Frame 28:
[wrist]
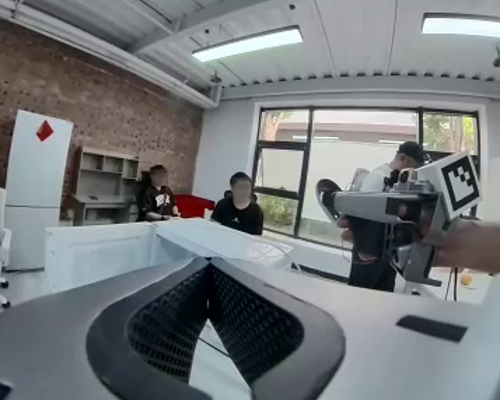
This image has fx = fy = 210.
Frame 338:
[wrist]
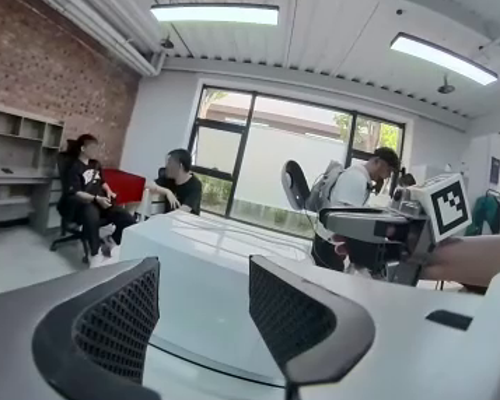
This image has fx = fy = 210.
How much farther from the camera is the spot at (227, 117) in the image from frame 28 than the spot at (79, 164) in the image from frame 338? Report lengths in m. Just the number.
2.16
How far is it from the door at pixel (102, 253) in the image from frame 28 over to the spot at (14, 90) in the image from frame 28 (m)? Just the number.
2.44
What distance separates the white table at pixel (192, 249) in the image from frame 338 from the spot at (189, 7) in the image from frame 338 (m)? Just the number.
2.00
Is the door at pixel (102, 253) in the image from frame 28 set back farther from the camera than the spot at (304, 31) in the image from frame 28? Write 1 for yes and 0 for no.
0
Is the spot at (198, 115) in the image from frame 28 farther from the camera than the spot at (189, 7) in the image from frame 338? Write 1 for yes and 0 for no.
1
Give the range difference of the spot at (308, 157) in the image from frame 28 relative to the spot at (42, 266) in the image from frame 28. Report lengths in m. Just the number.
2.02
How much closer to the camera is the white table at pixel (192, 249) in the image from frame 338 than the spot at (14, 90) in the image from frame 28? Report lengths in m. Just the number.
0.70
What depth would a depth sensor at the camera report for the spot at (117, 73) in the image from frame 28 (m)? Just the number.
2.21
